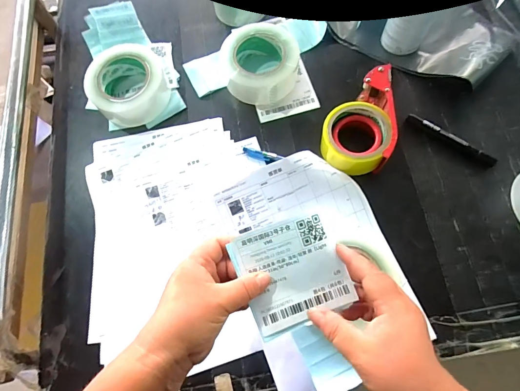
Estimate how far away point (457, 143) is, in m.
0.471
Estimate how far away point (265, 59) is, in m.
0.494
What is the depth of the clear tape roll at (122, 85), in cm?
52.6
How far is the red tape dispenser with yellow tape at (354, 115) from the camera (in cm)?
48.1
